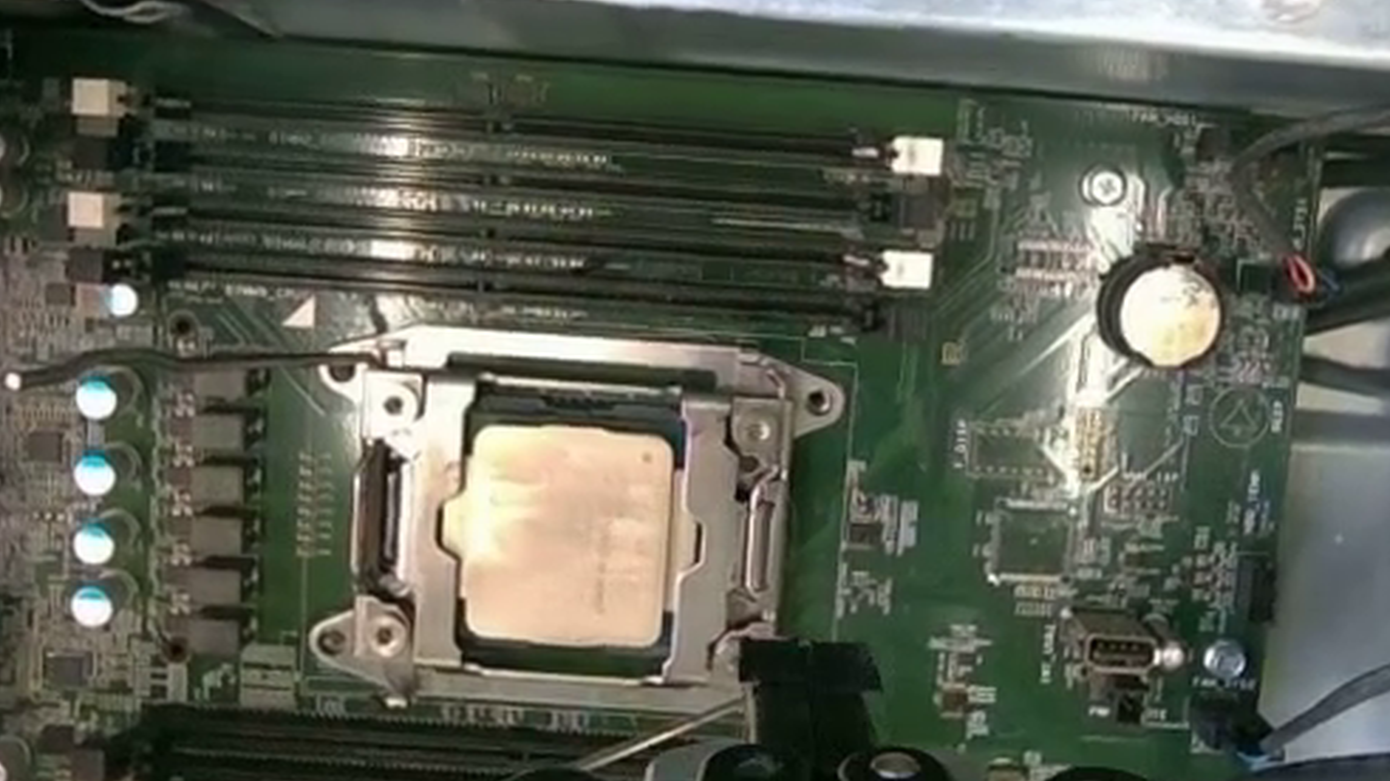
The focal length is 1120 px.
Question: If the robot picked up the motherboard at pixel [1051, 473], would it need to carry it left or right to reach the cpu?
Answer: left

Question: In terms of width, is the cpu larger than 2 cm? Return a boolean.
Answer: true

